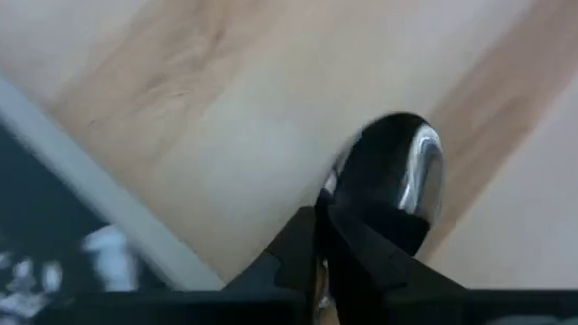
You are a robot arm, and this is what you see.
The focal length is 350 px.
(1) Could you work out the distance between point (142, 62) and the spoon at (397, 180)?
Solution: about 9.8 cm
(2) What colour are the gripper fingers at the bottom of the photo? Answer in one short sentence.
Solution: The gripper fingers are black.
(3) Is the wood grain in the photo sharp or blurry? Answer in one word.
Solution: Blurry
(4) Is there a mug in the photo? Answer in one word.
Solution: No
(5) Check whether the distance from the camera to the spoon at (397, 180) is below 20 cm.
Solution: yes
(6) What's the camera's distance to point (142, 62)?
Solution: about 12.5 cm
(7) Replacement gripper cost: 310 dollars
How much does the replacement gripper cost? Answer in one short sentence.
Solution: The replacement gripper costs 310 dollars.
